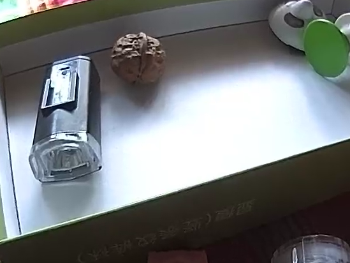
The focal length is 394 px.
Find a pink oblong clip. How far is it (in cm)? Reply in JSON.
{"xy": [177, 260], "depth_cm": 12.0}
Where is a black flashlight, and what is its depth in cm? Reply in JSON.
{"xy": [66, 119], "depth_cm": 14.8}
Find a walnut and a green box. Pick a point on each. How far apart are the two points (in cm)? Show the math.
Walnut: at (137, 59), depth ≈ 18.1 cm
Green box: at (228, 215), depth ≈ 12.7 cm
Gap in the image plane ≈ 7.9 cm
Depth gap = 18.1 - 12.7 = 5.4 cm
Distance = sqrt(gap in the image plane^2 + depth gap^2) = sqrt(7.9^2 + 5.4^2) = 9.6 cm
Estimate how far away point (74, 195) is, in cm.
15.1
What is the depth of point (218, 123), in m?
0.18
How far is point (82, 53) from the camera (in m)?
0.22
